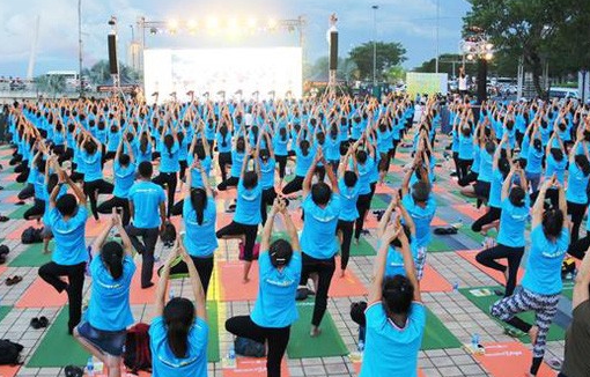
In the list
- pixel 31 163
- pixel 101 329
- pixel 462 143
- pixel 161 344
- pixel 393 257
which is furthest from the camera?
pixel 462 143

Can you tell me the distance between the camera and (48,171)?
29.4ft

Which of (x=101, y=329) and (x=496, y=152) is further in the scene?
(x=496, y=152)

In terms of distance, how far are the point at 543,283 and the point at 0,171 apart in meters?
17.6

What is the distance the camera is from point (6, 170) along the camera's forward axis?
1900 cm

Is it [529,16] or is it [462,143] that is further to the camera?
[529,16]

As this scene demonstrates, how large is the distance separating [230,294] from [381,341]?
4.66m

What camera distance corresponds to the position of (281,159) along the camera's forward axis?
48.2ft

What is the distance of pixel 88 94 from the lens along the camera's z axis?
168ft

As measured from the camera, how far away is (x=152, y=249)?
8193mm

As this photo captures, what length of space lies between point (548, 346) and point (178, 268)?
174 inches

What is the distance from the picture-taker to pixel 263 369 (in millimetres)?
6243

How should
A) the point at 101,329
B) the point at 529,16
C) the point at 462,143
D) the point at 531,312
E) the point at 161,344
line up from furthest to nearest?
the point at 529,16 → the point at 462,143 → the point at 531,312 → the point at 101,329 → the point at 161,344

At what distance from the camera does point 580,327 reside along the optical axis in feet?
13.8

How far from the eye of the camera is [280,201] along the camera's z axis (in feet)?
17.6

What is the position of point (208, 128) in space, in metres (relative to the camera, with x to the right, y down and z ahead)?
(-2.43, -1.68, 16.47)

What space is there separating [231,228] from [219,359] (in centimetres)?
237

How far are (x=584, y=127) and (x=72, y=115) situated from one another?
15.1 meters

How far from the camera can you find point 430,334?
23.4ft

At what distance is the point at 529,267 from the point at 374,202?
813cm

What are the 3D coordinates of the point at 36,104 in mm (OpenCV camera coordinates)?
(-10880, -3528, 24393)

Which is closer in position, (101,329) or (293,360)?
(101,329)

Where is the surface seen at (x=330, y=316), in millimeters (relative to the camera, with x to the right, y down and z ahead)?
(452, 1642, 7612)
